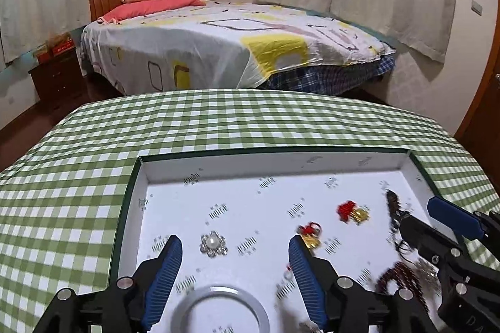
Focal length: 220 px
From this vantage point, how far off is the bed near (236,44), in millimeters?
The camera is 379 millimeters from the bed near (236,44).
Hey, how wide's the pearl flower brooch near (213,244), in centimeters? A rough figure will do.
I'd say 2 centimeters.
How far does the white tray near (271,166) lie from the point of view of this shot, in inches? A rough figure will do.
It's about 9 inches away.
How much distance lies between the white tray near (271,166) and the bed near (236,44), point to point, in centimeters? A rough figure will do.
The distance is about 31 centimeters.
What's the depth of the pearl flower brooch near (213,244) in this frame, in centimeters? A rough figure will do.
It's about 18 centimeters away.
